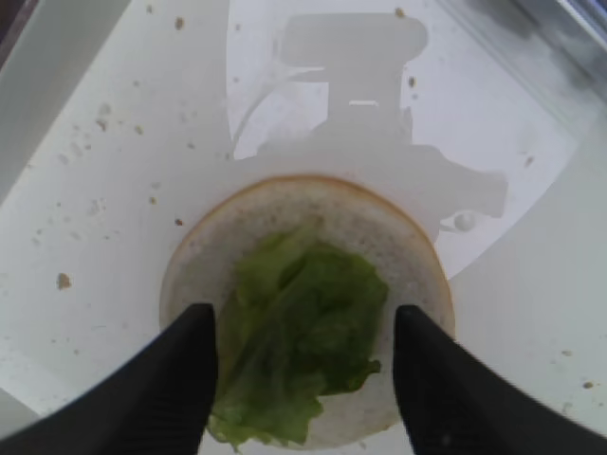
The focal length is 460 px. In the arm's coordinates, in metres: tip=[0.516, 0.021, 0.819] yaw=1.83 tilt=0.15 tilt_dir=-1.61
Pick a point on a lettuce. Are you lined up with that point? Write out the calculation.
Lettuce: pixel (298, 324)
Going straight down, the gripper lands at: (310, 321)
Error right in the image ~ -0.003 m
Error up in the image ~ -0.001 m
Image right, in the arm's axes = (cos(yaw), sin(yaw)) = (cos(1.83), sin(1.83)) = (-0.256, 0.967)
Image up, in the arm's axes = (-sin(yaw), cos(yaw)) = (-0.967, -0.256)
Move = error right * image right + error up * image up = -0.003 * (-0.256, 0.967) + (-0.001) * (-0.967, -0.256) = (0.002, -0.003) m
Target = tip + move = (0.516, 0.021) + (0.002, -0.003) = (0.518, 0.018) m
Distance to move = sqrt(0.002**2 + (-0.003)**2) = 0.004 m
Lined up (within 0.02 m)? 0.004 < 0.02, so yes
